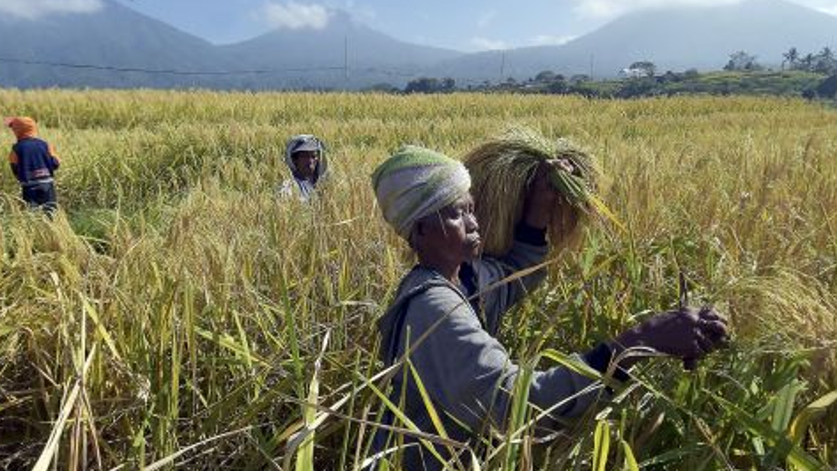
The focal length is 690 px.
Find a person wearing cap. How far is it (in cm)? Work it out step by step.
Position in the image: (475, 314)
Opposite edges: (372, 186), (588, 409)
Span in pixels = √((588 - 372)² + (409 - 186)²) = 310 px
True span ≈ 67.4 cm
Depth = focal length · true span / span in pixels = 690 · 67.4 / 310 = 150.0 cm
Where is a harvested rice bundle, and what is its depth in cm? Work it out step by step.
Position in the image: (515, 177)
Opposite edges: (471, 176), (611, 213)
Span in pixels = √((611 - 471)² + (213 - 176)²) = 145 px
True span ≈ 40.4 cm
Depth = focal length · true span / span in pixels = 690 · 40.4 / 145 = 192.2 cm
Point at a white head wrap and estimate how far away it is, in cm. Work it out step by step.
Position in the image: (416, 185)
Opposite edges: (377, 200), (464, 167)
Span in pixels = √((464 - 377)² + (200 - 167)²) = 93 px
True span ≈ 21.9 cm
Depth = focal length · true span / span in pixels = 690 · 21.9 / 93 = 162.5 cm
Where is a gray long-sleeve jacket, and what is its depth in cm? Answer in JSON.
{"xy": [466, 355], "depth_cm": 141.7}
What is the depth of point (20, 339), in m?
1.96
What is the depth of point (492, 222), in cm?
195.0
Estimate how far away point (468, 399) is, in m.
1.43
